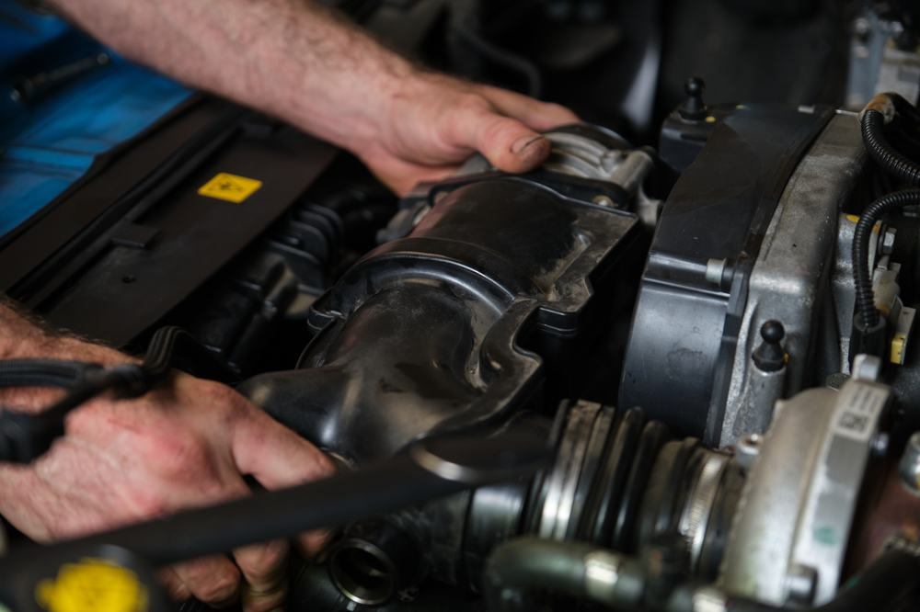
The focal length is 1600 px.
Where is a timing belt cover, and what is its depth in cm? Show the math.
Position in the image: (708, 263)
Opposite edges: (653, 417), (769, 106)
Apparent size = sqrt((769 - 653)^2 + (417 - 106)^2) = 332 px
Actual size: about 22.0 cm
Depth = focal length * actual size / apparent size = 1600 * 22.0 / 332 = 106.0 cm
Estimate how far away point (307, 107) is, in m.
1.493
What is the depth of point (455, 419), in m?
0.978
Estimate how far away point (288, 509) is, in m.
0.854
